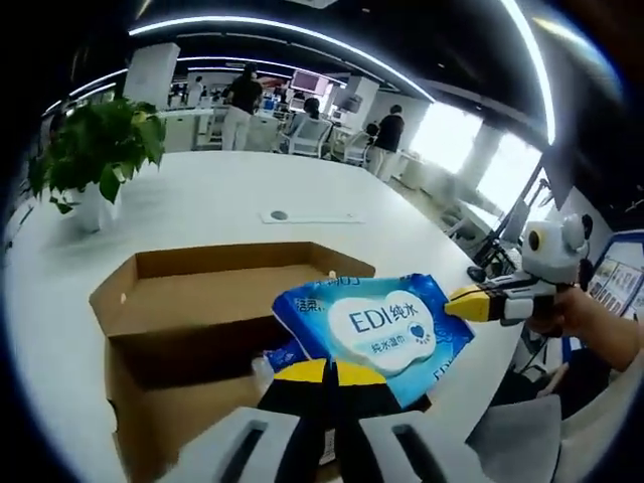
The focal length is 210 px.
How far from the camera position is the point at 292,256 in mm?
351

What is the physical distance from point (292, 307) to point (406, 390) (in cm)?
10.0

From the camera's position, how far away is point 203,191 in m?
0.474

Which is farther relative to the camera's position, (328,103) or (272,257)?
(328,103)

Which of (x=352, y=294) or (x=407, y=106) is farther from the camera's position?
(x=407, y=106)

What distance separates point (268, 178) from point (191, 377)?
620mm

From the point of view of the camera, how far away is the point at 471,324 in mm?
419

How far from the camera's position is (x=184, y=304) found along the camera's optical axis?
184mm

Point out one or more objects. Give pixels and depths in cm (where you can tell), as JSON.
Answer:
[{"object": "table", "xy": [201, 207], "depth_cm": 42.1}, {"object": "potted plant", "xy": [96, 151]}, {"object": "open brown cardboard shoe box", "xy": [201, 291], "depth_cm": 22.1}, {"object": "flat strip", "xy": [307, 216], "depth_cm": 52.7}]

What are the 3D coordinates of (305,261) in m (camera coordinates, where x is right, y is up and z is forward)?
(-0.047, 0.001, 0.365)

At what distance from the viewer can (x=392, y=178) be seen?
424.1cm

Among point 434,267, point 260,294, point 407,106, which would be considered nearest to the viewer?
point 260,294

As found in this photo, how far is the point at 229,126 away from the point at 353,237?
2.467 meters

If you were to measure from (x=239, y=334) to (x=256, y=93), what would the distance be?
2688 mm

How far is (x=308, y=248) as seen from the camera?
1.190 feet

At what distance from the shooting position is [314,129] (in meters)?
2.191

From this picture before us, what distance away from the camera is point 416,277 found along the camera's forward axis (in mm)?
216

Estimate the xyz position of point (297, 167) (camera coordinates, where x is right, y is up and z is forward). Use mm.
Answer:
(-145, 391, 811)
